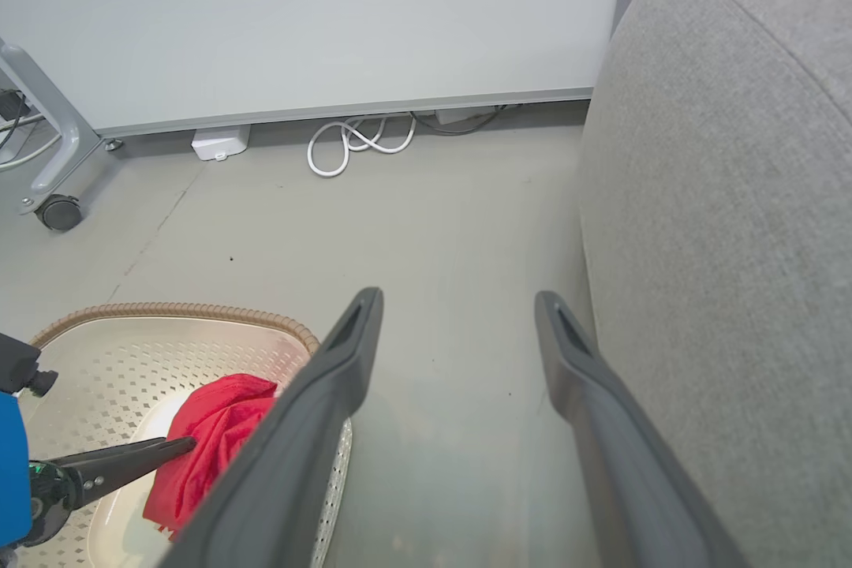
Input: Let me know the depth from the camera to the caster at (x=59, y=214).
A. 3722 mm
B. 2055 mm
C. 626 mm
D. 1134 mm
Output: C
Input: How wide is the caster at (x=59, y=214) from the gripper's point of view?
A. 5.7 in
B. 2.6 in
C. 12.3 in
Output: B
